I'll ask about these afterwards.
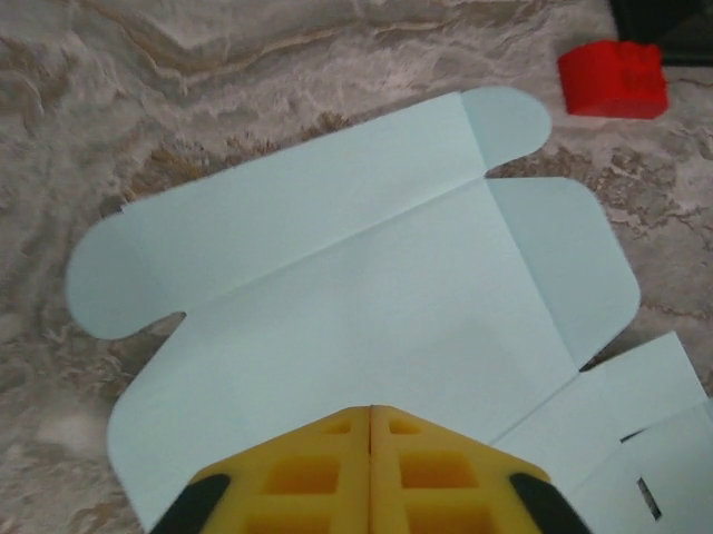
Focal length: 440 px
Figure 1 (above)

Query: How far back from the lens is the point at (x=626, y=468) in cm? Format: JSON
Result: {"answer_cm": 20.4}
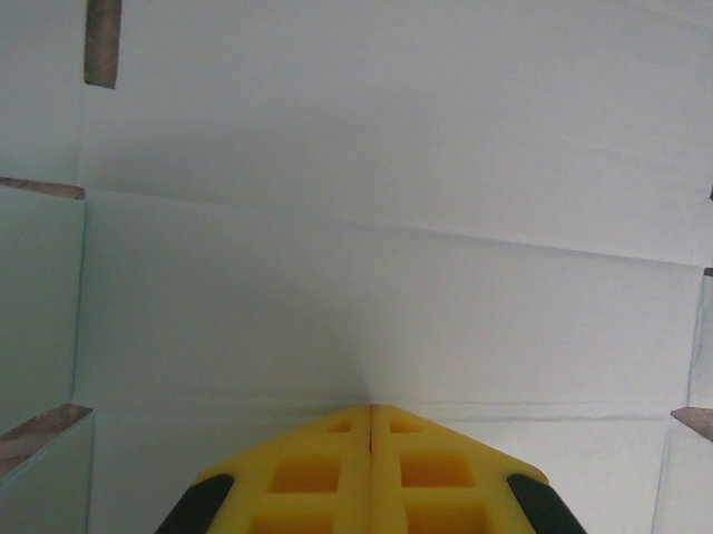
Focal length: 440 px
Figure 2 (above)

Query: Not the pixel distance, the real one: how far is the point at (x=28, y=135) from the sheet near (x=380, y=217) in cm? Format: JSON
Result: {"answer_cm": 6.6}
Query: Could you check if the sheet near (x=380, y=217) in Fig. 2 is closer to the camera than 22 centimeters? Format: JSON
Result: {"answer": true}
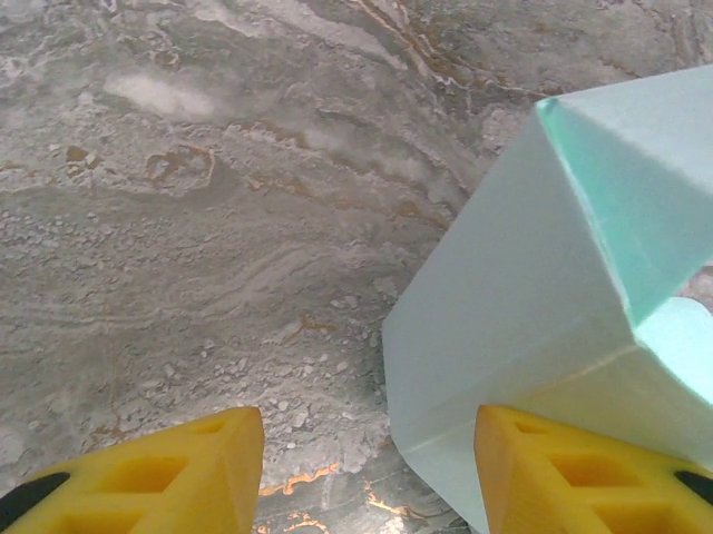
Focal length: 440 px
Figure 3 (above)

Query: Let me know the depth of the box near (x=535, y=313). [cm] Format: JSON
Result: {"answer_cm": 8.0}
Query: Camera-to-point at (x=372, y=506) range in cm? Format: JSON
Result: {"answer_cm": 15.4}
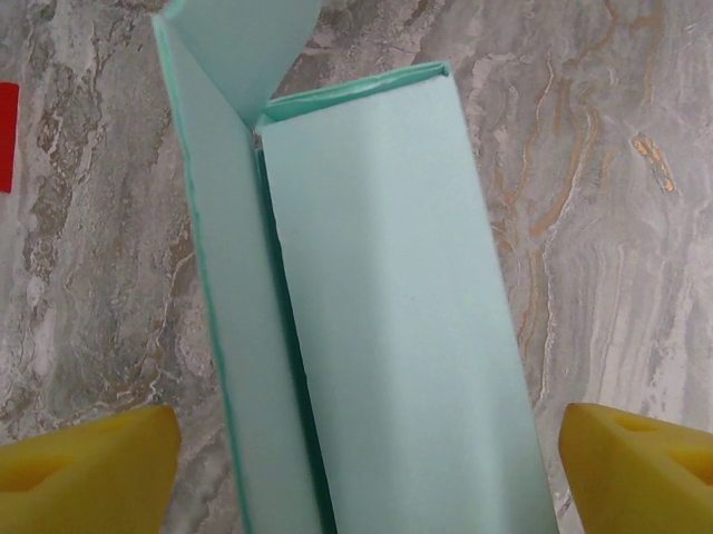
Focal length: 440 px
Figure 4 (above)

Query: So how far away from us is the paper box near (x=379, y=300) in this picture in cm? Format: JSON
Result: {"answer_cm": 8.1}
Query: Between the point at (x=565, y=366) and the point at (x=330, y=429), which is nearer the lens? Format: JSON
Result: {"answer": "point at (x=330, y=429)"}
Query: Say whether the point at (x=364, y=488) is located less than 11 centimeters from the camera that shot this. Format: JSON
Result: {"answer": true}
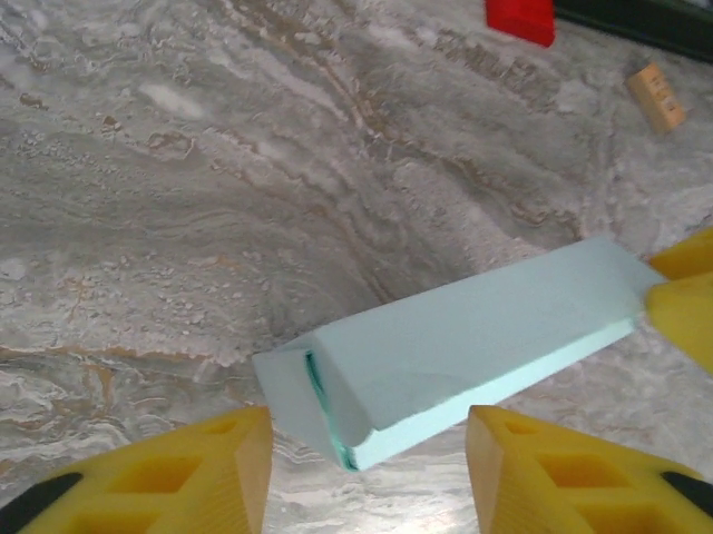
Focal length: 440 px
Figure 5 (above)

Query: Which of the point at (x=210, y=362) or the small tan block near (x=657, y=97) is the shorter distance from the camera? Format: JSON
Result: {"answer": "point at (x=210, y=362)"}
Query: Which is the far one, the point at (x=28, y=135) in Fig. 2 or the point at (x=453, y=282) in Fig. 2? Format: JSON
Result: {"answer": "point at (x=453, y=282) in Fig. 2"}
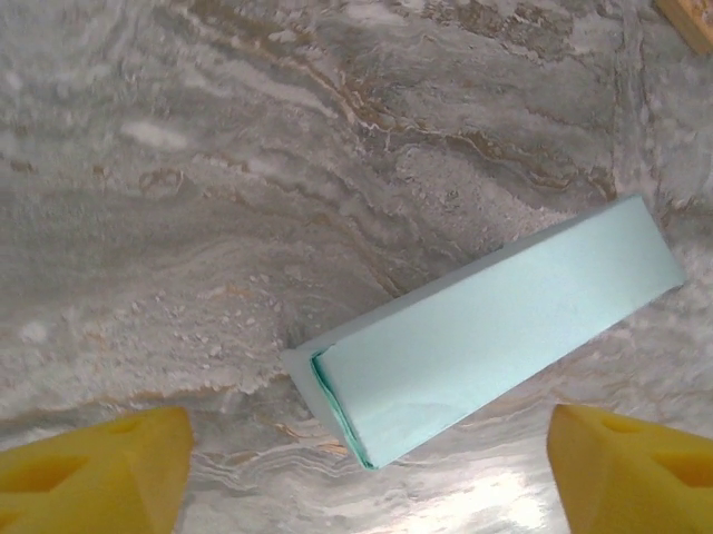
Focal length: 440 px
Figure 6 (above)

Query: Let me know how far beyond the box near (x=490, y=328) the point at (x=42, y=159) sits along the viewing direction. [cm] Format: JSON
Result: {"answer_cm": 6.6}
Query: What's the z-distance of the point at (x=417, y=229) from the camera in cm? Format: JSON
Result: {"answer_cm": 26.5}
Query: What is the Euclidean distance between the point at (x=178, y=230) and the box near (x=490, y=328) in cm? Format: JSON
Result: {"answer_cm": 16.6}
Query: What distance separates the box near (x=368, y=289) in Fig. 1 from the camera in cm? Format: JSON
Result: {"answer_cm": 17.4}
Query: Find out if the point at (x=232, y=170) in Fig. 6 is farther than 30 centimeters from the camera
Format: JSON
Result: {"answer": false}
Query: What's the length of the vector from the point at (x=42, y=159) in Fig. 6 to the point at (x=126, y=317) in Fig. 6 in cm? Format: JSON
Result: {"answer_cm": 9.0}
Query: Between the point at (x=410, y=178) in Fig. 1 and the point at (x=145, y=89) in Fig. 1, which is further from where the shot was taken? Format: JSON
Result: {"answer": "point at (x=410, y=178) in Fig. 1"}
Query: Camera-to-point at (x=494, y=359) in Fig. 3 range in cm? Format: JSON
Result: {"answer_cm": 9.1}
